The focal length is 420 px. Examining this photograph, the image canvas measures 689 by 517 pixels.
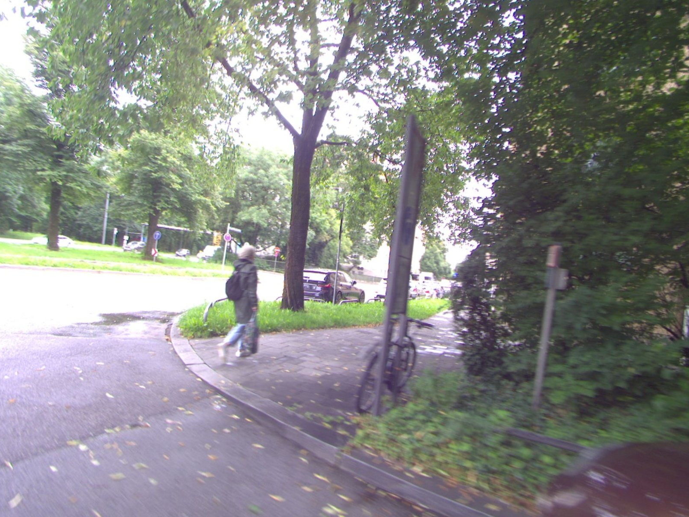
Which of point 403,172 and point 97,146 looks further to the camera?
point 97,146

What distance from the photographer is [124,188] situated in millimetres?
35828

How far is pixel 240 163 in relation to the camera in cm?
1392

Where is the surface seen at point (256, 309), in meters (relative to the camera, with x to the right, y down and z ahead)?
(-1.25, 0.69, 5.97)

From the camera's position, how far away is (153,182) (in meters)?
31.5

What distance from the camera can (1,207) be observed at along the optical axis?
49.8 meters

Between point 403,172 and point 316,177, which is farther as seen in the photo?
point 316,177

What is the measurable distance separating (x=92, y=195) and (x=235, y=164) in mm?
22983

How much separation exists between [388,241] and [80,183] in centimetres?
2291

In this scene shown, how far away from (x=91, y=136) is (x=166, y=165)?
81.4 feet

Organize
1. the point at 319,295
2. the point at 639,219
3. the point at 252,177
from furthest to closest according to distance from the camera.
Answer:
the point at 252,177 → the point at 319,295 → the point at 639,219

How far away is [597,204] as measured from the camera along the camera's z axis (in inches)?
193

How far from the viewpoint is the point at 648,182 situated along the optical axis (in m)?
4.19

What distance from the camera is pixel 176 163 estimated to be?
92.8ft

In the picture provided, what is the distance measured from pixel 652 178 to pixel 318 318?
7.43 m

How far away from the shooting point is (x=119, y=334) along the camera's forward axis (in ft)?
109

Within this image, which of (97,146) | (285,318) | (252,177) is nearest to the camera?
(97,146)

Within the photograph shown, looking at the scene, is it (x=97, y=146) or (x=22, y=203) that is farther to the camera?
(x=22, y=203)

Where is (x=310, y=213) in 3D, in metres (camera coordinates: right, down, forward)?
(-0.88, -1.09, 10.88)

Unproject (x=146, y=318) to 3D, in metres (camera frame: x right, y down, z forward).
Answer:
(-4.24, 1.23, 8.84)

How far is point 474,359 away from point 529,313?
969mm

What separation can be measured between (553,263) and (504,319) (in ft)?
8.07

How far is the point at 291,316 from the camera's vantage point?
984 cm
